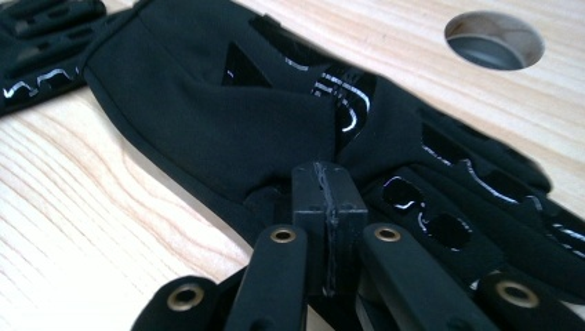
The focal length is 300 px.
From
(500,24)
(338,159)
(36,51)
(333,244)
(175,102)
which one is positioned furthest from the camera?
(500,24)

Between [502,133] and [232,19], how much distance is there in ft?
0.441

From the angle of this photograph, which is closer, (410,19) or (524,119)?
(524,119)

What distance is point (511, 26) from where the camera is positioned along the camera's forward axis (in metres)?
0.174

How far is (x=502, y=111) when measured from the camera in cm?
14.1

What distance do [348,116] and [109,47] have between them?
12.4 centimetres

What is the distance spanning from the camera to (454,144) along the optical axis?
95mm

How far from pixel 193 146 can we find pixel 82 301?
0.067m

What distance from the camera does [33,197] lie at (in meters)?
0.127

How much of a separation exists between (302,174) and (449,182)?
1.75 inches

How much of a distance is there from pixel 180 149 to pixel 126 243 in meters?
0.043

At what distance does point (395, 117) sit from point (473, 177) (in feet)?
0.102

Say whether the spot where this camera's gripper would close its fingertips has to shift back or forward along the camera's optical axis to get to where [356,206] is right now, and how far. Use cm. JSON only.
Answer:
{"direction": "back", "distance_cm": 3.8}

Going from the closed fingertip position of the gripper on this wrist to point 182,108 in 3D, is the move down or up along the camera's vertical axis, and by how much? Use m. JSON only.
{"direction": "up", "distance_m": 0.030}

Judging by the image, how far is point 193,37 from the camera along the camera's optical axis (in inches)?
5.64

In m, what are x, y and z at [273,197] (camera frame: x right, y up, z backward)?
(-0.006, -0.010, -0.095)

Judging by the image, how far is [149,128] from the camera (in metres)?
0.125

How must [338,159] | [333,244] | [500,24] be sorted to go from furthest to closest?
[500,24] → [338,159] → [333,244]

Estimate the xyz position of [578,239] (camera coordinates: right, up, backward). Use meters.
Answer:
(0.078, -0.020, -0.082)

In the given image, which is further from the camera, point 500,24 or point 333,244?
point 500,24

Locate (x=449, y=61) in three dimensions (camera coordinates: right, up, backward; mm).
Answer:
(84, 55, -159)

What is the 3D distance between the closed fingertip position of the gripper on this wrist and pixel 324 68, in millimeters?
53

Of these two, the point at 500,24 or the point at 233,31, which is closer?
the point at 233,31

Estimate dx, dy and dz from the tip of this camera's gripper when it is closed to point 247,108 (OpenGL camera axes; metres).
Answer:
(-0.025, 0.028, 0.000)

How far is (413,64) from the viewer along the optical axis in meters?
0.159

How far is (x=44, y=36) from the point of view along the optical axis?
0.533 ft

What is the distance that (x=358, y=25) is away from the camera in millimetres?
177
